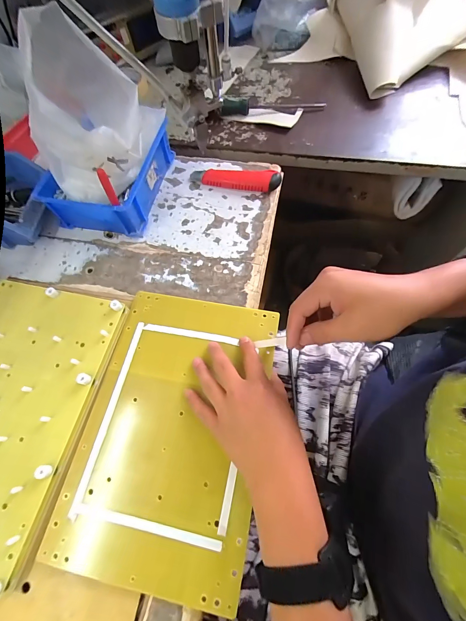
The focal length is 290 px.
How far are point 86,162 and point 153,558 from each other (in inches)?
16.95

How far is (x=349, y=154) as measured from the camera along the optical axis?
0.49 metres

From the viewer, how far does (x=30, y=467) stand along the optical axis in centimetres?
30.6

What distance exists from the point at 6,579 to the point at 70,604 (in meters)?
0.06

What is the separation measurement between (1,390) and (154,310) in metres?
0.19

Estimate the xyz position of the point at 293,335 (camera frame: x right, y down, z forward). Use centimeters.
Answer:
(5.8, 2.3, 28.2)

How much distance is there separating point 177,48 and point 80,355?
1.109ft

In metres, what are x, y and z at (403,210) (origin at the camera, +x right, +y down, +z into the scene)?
(0.350, -0.206, 0.590)

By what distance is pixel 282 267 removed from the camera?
1069 mm

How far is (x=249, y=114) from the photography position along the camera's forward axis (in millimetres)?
549

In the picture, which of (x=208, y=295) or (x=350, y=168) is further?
(x=350, y=168)

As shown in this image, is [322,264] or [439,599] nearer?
[439,599]

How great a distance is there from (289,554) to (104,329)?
0.29m

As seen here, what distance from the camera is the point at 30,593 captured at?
28.4cm

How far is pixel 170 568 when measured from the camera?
274 mm

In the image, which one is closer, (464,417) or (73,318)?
(464,417)

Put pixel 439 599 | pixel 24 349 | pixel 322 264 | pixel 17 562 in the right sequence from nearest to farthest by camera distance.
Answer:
pixel 439 599, pixel 17 562, pixel 24 349, pixel 322 264

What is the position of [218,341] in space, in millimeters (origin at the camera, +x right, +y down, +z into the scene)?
(-17, 37, 365)

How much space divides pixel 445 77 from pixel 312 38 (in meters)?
0.28

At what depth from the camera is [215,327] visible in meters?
0.37

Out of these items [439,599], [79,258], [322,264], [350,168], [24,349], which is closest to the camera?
[439,599]

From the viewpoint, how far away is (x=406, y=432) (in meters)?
0.29

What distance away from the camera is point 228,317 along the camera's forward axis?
377 mm
